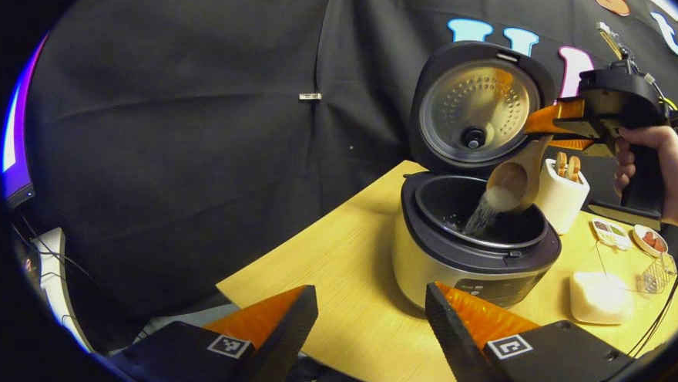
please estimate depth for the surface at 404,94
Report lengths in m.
0.813 m
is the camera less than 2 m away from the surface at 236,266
yes
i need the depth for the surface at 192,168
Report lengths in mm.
640 mm
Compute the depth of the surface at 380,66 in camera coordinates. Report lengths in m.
0.813 m
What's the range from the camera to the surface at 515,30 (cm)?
50.1 cm
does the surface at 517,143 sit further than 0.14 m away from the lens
yes
